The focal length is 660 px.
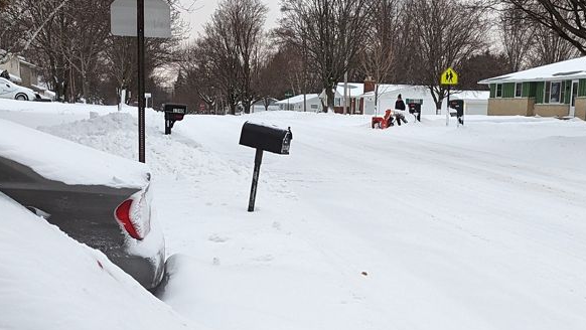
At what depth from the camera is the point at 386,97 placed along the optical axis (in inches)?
2721

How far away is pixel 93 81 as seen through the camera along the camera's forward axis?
6675 centimetres

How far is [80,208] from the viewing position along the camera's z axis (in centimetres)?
397

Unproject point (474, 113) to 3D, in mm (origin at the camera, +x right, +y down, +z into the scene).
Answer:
(15320, -4309, 54733)

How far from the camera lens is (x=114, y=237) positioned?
13.2 feet

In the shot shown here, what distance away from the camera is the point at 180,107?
53.3ft

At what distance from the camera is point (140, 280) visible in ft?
13.5

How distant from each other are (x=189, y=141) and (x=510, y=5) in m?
12.4

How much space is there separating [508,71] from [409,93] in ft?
41.2

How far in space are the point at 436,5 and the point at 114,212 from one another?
53.4 m

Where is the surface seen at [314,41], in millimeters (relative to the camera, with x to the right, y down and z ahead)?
(2044, -10909, 59336)

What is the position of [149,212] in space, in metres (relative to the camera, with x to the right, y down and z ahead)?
(-0.94, 0.32, 4.41)

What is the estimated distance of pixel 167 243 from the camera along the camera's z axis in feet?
19.6

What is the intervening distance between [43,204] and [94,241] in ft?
1.16

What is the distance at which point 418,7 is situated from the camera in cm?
5791

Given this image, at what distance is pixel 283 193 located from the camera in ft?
30.1

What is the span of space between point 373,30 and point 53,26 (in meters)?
27.1
